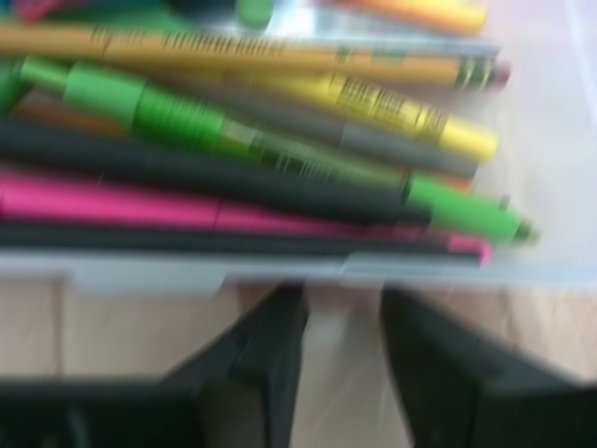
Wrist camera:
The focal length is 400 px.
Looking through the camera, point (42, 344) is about 10.2 centimetres away.
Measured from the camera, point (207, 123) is 10.2 centimetres away.
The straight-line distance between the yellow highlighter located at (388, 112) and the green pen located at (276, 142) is 3.7 centimetres.
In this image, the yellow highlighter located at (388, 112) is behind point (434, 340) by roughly 4.8 centimetres.
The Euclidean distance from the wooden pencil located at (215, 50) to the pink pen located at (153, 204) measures 4.4 centimetres.
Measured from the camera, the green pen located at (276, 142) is 10.6 centimetres away.
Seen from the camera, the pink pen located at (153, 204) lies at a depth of 10.1 centimetres.
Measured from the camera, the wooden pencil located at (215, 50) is 10.7 centimetres away.
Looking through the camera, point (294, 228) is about 10.6 centimetres away.
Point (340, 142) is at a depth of 11.8 centimetres.
